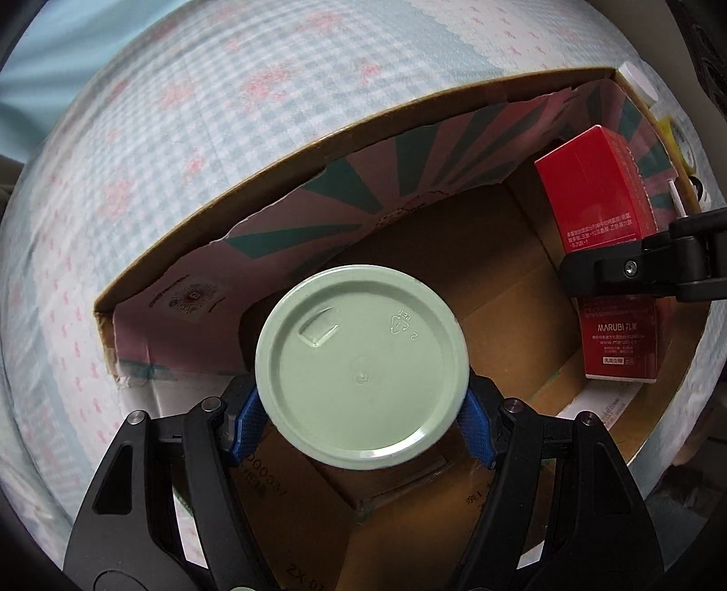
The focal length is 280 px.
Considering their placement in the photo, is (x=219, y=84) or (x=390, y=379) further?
(x=219, y=84)

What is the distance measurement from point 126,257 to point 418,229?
0.783ft

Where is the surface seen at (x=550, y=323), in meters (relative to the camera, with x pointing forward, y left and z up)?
(0.164, -0.139, -0.020)

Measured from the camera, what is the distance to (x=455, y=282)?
6.70 inches

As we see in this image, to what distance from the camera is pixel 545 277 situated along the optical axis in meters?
0.167

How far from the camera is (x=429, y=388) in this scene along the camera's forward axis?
86 mm

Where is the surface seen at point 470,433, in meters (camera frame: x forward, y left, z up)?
(0.079, -0.038, -0.046)

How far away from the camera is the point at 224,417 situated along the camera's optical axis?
7.3 cm

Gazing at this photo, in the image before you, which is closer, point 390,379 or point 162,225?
point 390,379

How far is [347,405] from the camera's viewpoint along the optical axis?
0.085 metres

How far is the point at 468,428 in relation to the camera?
0.270 feet

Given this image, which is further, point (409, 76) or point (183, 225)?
point (409, 76)

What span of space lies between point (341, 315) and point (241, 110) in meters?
0.203

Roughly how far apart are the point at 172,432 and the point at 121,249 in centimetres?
20.4

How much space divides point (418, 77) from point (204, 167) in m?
0.189

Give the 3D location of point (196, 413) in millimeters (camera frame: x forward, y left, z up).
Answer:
(69, 48, -36)

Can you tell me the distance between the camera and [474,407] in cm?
8.0

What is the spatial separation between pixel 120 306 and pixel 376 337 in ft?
0.334

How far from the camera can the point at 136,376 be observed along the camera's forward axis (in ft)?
0.278

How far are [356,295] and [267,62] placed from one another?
0.250 m

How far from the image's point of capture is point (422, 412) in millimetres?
84
